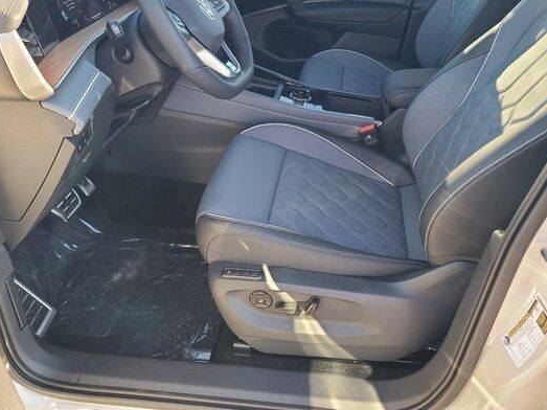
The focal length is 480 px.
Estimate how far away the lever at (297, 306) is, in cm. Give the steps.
Opposite edges: (275, 308), (320, 303)
Actual size ≈ 8.8 cm
Size in the image = √((320 − 275)² + (308 − 303)²) = 45 px
Distance from the camera = focal length × actual size ÷ size in the image = 480 × 8.8 ÷ 45 = 93.9 cm
